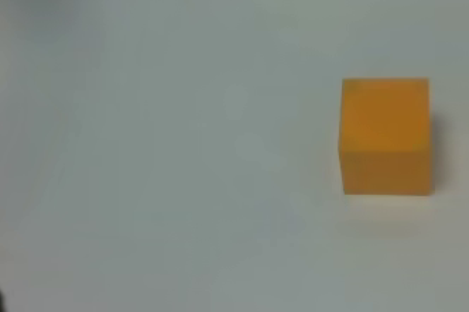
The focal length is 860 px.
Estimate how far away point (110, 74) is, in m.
0.47
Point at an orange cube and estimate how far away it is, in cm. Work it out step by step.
Location: (384, 133)
Opposite edges: (384, 78), (384, 194)
Apparent span = 194 - 78 = 116 px
Real span ≈ 5.3 cm
Depth = focal length × real span / apparent span = 860 × 5.3 / 116 = 39.3 cm
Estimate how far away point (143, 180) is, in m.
0.42
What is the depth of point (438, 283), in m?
0.37
